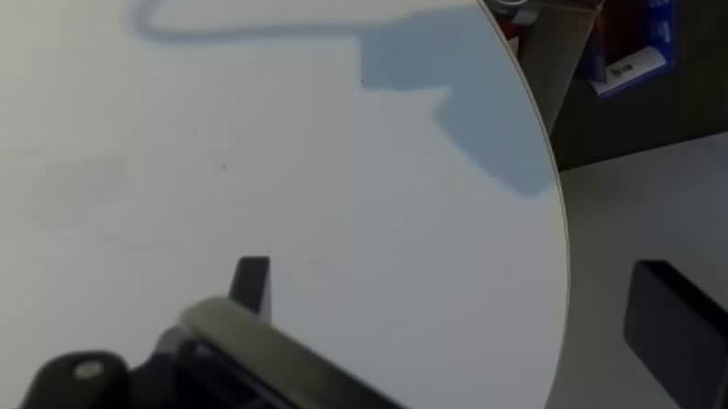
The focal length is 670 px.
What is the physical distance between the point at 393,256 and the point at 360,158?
0.075m

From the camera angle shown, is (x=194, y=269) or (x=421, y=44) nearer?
(x=421, y=44)

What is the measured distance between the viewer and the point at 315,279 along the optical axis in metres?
0.413

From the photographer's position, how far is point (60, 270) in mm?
367

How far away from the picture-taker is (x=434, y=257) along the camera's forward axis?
42.5cm

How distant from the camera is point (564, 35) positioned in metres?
1.357

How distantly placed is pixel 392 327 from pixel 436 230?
0.079 m

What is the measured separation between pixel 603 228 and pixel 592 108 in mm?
315

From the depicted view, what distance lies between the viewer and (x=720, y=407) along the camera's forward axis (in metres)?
0.097

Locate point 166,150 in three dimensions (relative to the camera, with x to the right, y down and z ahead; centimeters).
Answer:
(-10.3, -2.8, 34.4)

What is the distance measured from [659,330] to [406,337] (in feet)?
1.028

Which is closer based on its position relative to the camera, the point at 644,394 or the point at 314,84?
the point at 314,84

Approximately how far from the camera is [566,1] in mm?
1359

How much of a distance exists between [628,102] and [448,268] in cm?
140.4

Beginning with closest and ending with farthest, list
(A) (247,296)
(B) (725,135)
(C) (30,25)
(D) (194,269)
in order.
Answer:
(A) (247,296)
(C) (30,25)
(D) (194,269)
(B) (725,135)

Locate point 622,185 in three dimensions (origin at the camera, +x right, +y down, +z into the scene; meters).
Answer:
(0.620, -0.047, 1.647)

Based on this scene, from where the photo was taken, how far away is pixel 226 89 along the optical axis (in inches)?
13.09

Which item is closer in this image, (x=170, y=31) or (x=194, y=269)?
(x=170, y=31)

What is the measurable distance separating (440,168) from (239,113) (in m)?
0.121

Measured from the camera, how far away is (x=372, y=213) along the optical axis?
1.299ft

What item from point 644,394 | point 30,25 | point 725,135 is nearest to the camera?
point 30,25

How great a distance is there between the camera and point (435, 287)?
0.439 meters

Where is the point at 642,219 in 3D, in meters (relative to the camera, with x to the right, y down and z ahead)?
(0.623, 0.032, 1.541)
